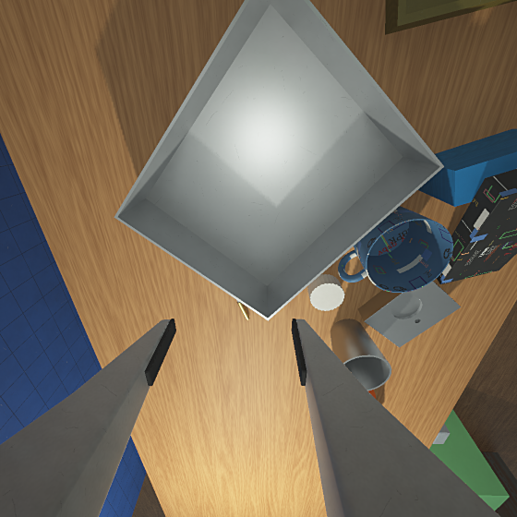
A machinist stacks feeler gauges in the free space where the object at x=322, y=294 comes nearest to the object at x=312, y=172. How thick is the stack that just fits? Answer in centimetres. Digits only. 5
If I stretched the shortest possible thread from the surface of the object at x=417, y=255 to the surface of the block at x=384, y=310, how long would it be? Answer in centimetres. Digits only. 5
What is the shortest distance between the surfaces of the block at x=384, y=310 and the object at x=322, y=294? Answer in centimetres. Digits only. 5
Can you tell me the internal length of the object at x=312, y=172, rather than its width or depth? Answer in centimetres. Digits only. 27
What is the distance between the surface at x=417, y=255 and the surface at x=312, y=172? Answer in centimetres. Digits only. 18
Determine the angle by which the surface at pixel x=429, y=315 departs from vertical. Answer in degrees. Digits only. 90
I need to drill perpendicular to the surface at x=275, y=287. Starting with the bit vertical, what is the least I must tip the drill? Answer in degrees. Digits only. 90
